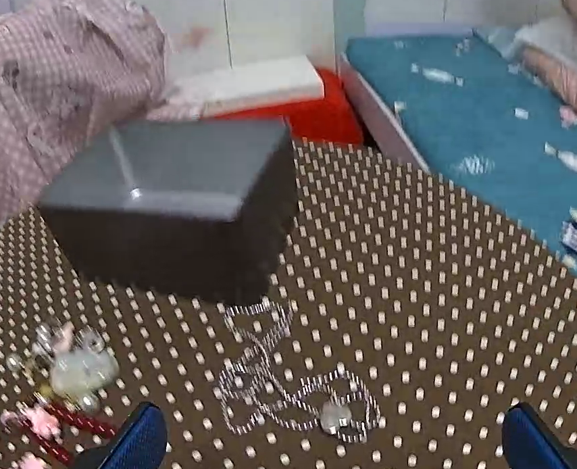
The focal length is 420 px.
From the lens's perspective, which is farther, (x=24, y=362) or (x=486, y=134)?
(x=486, y=134)

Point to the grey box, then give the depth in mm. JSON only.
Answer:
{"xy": [171, 208], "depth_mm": 200}

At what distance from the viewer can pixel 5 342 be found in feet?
0.776

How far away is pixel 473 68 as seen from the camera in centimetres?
117.2

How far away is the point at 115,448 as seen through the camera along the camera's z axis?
8.2 centimetres

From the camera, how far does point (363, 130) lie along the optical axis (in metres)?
1.319

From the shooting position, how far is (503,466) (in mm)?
150

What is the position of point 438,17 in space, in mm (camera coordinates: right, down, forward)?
(538, -844, 1364)

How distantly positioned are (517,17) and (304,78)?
3.116 feet

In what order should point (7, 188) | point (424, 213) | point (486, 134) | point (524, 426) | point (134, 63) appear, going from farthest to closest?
point (134, 63) → point (486, 134) → point (7, 188) → point (424, 213) → point (524, 426)

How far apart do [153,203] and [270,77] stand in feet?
3.921

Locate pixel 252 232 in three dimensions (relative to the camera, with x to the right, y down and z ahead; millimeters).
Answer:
(-18, -1, 206)

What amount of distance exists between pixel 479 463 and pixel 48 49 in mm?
994

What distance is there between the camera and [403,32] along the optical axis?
54.80 inches

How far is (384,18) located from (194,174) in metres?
1.419

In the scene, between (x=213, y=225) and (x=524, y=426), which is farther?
(x=213, y=225)

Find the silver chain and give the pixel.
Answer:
[303, 394]

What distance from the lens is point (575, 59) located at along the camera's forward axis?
3.140ft

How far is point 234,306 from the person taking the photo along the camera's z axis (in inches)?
9.39
